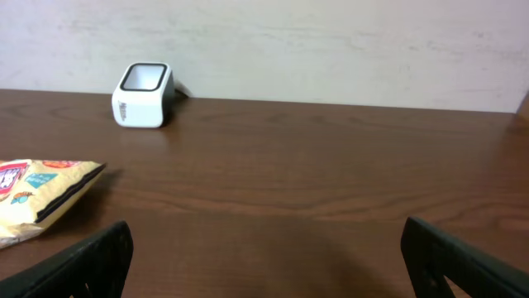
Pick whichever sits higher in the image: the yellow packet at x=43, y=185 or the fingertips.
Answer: The yellow packet at x=43, y=185
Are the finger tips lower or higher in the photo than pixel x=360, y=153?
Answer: Lower
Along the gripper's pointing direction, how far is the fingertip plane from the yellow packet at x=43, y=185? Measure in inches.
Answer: About 5.9 in
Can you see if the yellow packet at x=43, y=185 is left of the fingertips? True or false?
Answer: True
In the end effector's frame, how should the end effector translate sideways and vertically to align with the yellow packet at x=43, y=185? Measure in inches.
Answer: Left: 8.5 in, then down: 2.8 in
